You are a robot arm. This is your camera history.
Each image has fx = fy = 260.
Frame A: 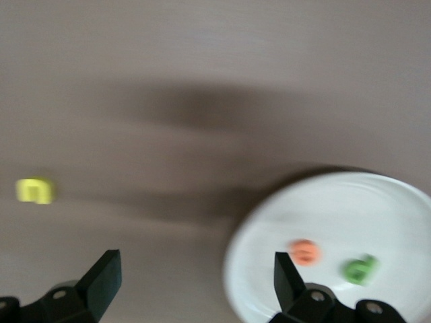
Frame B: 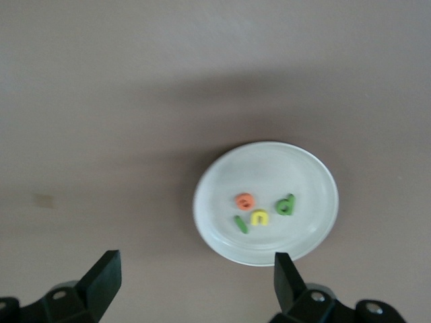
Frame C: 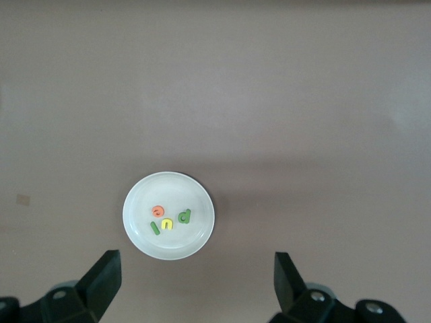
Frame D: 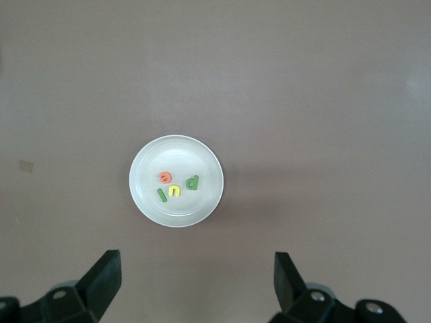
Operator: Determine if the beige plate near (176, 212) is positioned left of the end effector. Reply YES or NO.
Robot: YES
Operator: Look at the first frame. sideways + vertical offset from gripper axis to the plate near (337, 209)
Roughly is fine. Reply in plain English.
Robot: Shift it 12 cm right and 1 cm up.
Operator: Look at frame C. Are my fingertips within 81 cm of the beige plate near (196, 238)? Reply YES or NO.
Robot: YES
